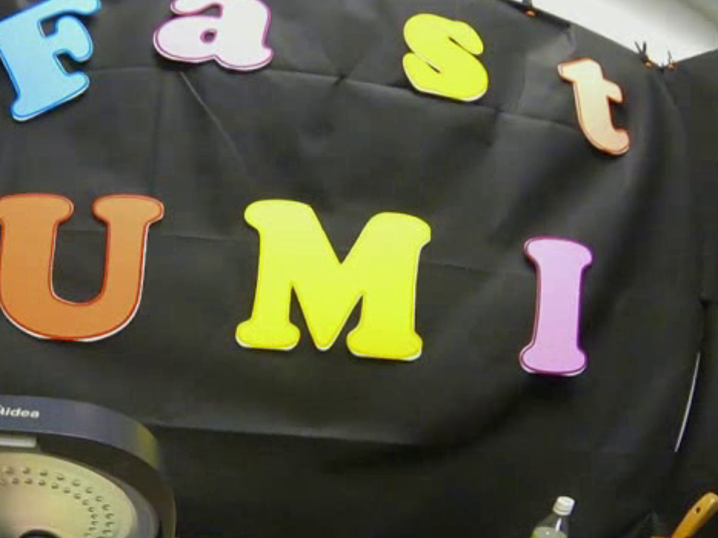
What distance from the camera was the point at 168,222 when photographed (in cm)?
80.9

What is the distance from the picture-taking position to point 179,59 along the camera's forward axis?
0.826 metres

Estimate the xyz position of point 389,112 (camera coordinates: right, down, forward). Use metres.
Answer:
(0.081, -0.337, 0.909)

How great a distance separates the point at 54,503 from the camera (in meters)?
0.265

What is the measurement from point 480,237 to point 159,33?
2.453 ft

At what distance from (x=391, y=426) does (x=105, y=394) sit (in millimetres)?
524

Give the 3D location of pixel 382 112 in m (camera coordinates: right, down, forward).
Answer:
(0.066, -0.336, 0.906)

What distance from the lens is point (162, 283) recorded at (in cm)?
79.4

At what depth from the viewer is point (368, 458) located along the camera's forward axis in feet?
2.751

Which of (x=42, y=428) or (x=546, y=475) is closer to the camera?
(x=42, y=428)

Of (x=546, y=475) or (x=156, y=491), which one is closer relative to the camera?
(x=156, y=491)

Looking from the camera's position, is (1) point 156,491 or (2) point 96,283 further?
(2) point 96,283

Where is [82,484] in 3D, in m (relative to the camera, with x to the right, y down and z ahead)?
(-0.183, 0.167, 0.264)

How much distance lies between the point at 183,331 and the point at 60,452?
0.579m

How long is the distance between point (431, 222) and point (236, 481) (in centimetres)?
64.9

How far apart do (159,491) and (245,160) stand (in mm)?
705

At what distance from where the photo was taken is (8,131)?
0.744m

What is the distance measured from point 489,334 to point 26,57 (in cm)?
107.8

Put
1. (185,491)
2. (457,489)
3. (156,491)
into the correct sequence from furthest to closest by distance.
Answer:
(457,489), (185,491), (156,491)

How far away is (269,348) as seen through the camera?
32.73 inches

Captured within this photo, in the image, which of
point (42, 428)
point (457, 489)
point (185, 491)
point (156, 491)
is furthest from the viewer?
point (457, 489)

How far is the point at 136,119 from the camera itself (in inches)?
31.92

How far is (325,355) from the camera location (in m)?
0.855
